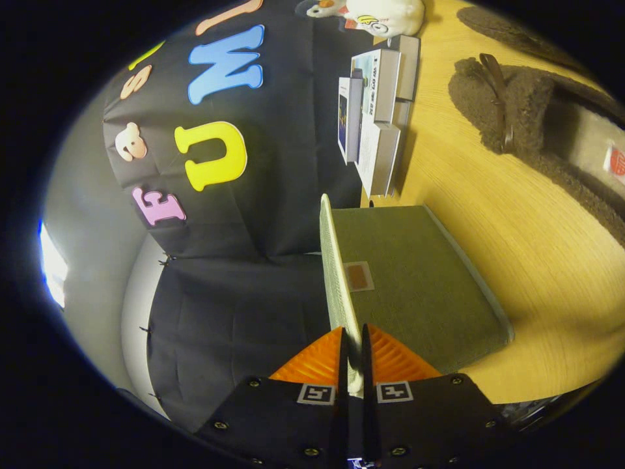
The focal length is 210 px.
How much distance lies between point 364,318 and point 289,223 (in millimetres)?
889

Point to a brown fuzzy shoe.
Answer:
(519, 111)

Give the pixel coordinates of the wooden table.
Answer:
[538, 273]

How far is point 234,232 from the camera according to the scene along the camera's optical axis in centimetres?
107.4

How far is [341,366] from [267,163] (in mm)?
825

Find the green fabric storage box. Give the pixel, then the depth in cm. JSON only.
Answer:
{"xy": [418, 286], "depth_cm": 18.3}

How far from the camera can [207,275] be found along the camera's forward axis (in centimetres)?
104.3

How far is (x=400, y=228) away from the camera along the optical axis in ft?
0.839

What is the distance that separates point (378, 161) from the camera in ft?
1.096

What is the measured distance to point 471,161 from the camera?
7.20 inches

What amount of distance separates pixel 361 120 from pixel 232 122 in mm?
526

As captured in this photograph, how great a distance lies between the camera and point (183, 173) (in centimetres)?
80.1

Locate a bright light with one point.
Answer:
[53,264]

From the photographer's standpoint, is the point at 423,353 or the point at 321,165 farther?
the point at 321,165

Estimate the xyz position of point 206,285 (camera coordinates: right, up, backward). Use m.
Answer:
(-0.566, -0.290, -0.994)

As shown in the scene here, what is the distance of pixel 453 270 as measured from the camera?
0.633 ft

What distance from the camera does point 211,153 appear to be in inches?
29.10

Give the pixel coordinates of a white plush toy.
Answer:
(385,16)

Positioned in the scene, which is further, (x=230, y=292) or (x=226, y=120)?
(x=230, y=292)

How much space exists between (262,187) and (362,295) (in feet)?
2.602

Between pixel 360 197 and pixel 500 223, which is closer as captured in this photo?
pixel 500 223

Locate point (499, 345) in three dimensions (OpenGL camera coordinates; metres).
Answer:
(0.169, -0.123, -0.115)
